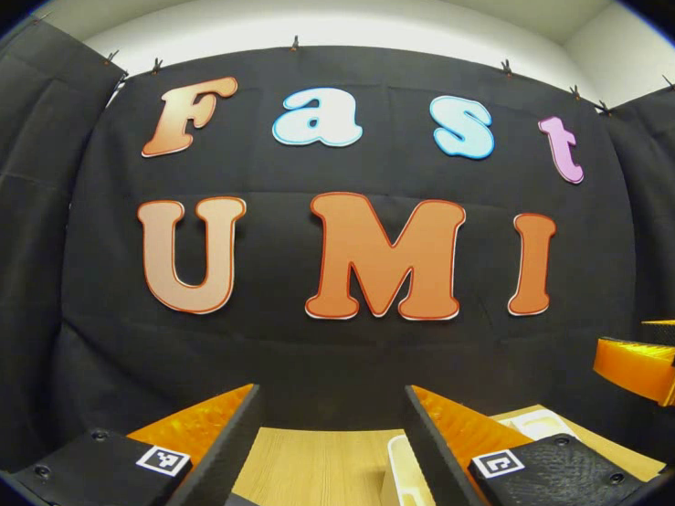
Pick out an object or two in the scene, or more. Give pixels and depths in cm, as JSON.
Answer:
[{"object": "light wooden table", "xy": [319, 489], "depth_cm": 42.2}]

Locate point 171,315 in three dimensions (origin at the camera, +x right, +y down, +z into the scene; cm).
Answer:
(-44.9, 18.7, 68.3)

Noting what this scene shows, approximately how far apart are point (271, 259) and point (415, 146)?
508 mm

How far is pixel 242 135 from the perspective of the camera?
730 mm

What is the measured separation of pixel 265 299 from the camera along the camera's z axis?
0.678 m

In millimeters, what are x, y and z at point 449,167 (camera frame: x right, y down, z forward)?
(301, -263, 716)

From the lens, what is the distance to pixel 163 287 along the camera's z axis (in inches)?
26.86

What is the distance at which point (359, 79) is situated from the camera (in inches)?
30.01

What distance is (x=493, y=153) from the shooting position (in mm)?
729

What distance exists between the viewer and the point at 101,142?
73.4 cm

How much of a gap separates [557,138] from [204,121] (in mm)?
1173

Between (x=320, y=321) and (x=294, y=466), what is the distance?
42.1 centimetres

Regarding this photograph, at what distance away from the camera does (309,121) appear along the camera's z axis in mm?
732

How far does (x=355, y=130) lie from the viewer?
0.732 m

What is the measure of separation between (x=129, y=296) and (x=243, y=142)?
0.595 m
